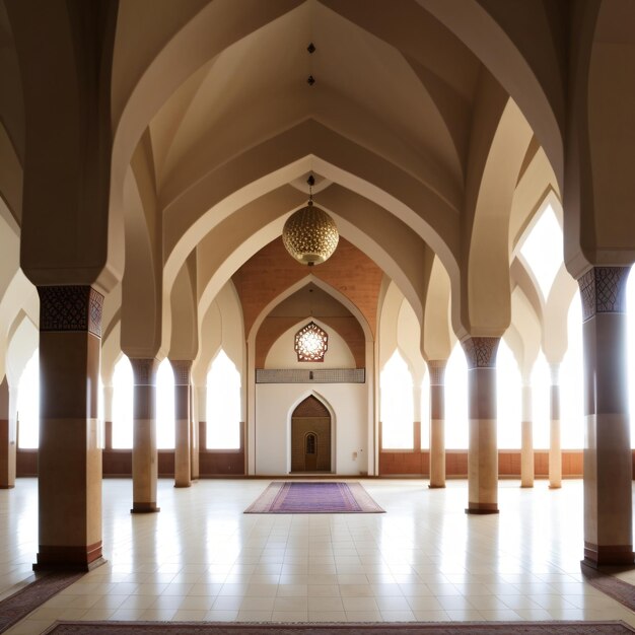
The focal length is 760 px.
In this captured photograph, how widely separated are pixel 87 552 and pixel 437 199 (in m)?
5.69

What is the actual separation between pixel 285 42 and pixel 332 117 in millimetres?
1369

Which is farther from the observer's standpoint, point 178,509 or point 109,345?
point 109,345

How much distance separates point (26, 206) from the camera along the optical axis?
5543 millimetres

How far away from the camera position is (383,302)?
1599cm

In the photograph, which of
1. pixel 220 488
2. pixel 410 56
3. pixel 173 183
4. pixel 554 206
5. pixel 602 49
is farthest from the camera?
pixel 220 488

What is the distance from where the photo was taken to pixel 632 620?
13.0 ft

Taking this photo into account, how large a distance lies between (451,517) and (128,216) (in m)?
4.98

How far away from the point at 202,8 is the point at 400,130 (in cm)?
359

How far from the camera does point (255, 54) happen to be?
8039 mm

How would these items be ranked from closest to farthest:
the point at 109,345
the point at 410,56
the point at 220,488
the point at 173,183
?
the point at 410,56 < the point at 173,183 < the point at 220,488 < the point at 109,345

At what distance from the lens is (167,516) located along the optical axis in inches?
351

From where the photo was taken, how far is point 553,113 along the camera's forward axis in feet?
17.6

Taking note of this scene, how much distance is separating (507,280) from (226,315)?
8.94 metres

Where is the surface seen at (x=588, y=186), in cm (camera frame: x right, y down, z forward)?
(185, -90, 517)

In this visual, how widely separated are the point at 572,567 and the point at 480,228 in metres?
4.03

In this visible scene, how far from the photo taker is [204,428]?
16.3 meters

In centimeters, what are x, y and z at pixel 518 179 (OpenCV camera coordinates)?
(234, -161, 880)

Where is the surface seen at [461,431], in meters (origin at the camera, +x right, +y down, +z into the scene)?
(3.07, 2.44, 16.20)

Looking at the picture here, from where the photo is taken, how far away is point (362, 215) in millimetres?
11898

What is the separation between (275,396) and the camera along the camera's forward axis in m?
16.5

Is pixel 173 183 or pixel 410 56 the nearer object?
pixel 410 56
